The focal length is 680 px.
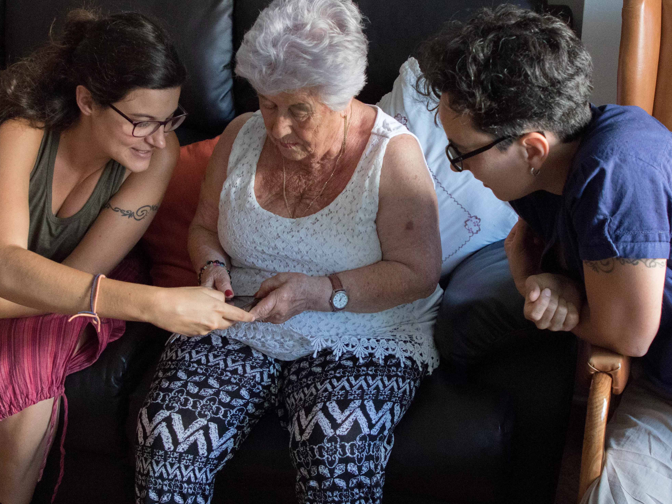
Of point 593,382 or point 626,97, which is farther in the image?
point 626,97

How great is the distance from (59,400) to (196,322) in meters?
0.48

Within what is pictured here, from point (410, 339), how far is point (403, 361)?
7 centimetres

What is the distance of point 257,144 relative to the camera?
62.9 inches

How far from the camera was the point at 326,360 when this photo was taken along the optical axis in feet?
4.74

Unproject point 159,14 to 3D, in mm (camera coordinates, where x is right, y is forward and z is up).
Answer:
(-547, 2085, 738)

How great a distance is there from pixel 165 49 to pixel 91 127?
10.4 inches

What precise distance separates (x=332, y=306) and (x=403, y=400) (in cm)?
24

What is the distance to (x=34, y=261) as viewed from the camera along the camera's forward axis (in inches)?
53.2

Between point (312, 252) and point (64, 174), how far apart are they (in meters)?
0.65

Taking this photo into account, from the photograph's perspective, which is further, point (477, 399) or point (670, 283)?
point (477, 399)

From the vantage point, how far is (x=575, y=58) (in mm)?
1066

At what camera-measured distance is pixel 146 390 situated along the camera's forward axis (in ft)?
5.02

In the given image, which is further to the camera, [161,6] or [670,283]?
[161,6]

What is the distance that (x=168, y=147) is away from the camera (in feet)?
5.43

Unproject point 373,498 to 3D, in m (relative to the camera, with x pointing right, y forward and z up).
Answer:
(0.07, 1.32, -0.48)

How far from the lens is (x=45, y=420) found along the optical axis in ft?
4.94

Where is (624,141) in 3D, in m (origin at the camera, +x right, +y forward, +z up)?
(0.44, 1.05, 0.17)

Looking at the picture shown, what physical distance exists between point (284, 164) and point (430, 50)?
51 centimetres

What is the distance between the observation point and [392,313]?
152 centimetres

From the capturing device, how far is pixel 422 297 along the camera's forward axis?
4.85 ft

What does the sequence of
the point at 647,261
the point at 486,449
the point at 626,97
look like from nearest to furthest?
the point at 647,261
the point at 486,449
the point at 626,97

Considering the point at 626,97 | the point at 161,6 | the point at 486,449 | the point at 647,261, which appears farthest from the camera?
the point at 161,6
